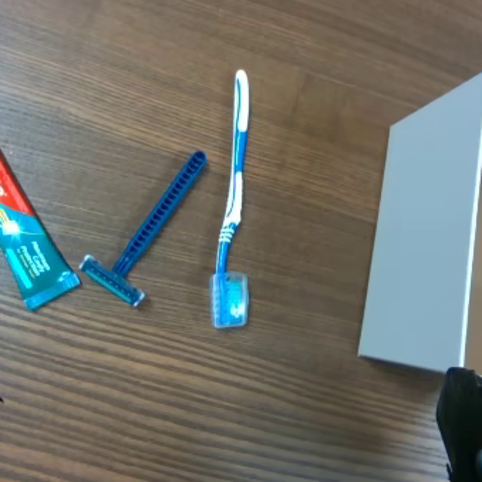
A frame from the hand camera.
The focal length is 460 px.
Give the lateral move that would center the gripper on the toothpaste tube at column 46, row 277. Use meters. 0.106 meters left.
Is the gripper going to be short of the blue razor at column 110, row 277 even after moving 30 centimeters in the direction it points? No.
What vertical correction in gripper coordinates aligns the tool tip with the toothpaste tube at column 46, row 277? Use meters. 0.081 meters down.
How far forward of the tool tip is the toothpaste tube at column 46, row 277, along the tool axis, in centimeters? 17.1 centimeters.
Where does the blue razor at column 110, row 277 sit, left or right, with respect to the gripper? Left.
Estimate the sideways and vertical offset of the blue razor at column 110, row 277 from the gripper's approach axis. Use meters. 0.069 meters left / 0.085 meters down.
